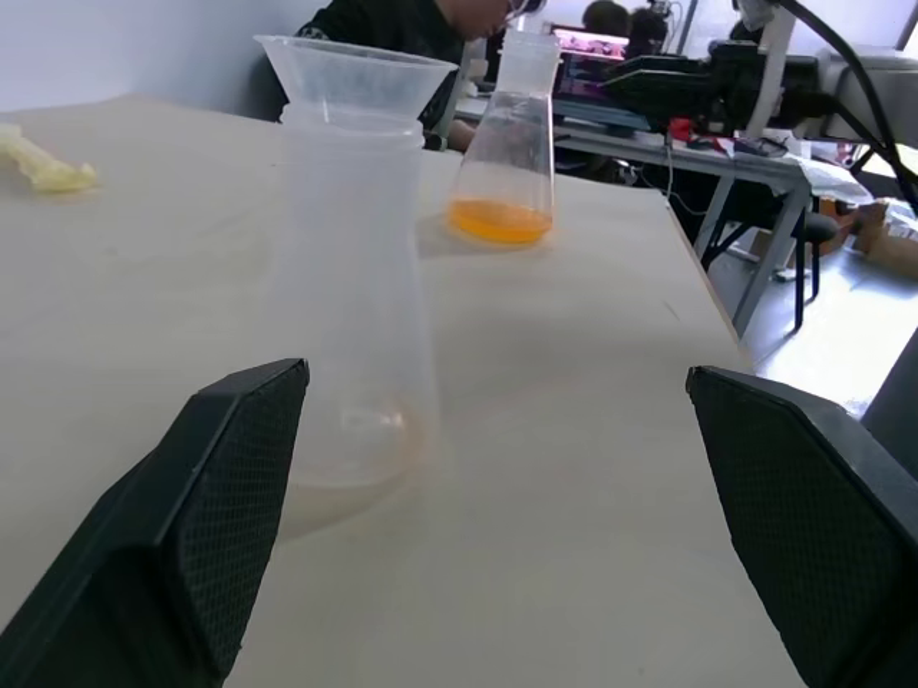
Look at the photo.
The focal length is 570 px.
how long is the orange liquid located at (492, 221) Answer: 8.3 centimeters
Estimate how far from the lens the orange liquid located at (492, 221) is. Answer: 45.9 centimeters
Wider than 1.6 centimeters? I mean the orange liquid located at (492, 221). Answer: Yes
